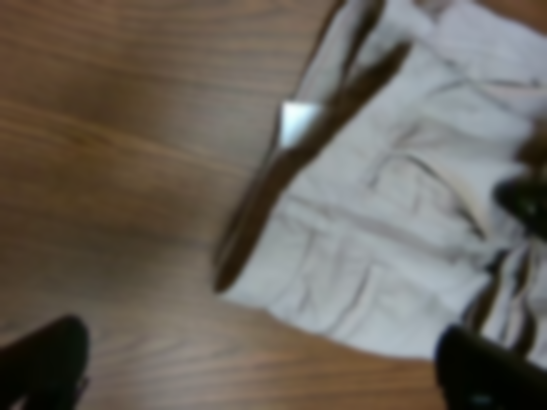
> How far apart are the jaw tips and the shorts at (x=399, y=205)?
~223 millimetres
